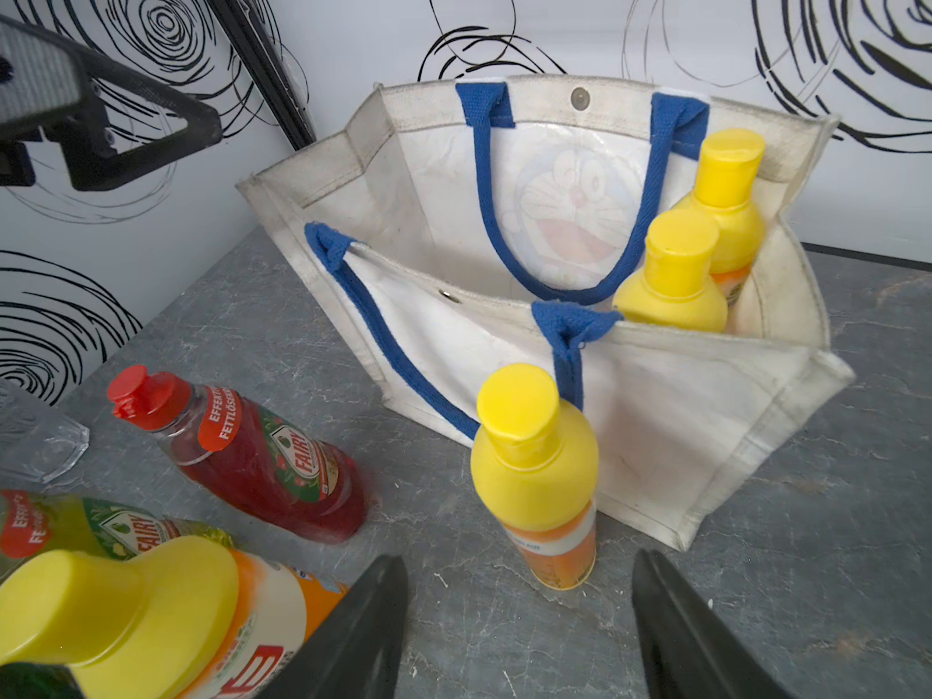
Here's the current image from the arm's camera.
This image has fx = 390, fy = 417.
What is the two-direction offset between the gripper axis and the yellow cap seen at [733, 149]? -> Translate 10.0cm to the right and 8.4cm up.
Depth estimate for the red sticker seen at [221, 423], please. -> 24.0cm, roughly.
Give the straight-line distance between the yellow squat bottle seen at [535, 452] and the tool tip. -> The fingertips are 4.1cm from the yellow squat bottle seen at [535, 452].
